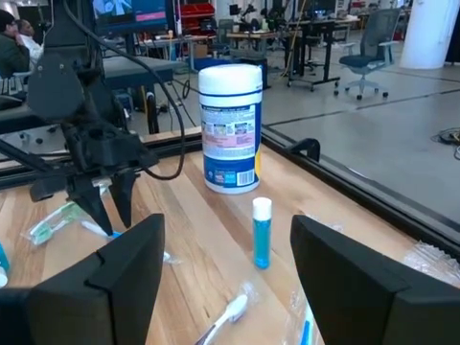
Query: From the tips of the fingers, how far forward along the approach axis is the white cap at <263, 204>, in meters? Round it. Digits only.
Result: 0.24
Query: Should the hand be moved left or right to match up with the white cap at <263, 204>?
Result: right
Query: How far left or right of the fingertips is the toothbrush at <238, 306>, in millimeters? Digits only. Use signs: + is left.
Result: -32
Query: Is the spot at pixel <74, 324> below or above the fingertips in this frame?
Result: below
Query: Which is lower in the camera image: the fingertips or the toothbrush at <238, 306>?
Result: the toothbrush at <238, 306>
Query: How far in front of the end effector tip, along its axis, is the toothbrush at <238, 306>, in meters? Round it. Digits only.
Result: 0.17
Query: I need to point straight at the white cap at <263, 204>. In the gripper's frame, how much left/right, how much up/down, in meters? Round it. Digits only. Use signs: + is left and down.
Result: -0.07, 0.11
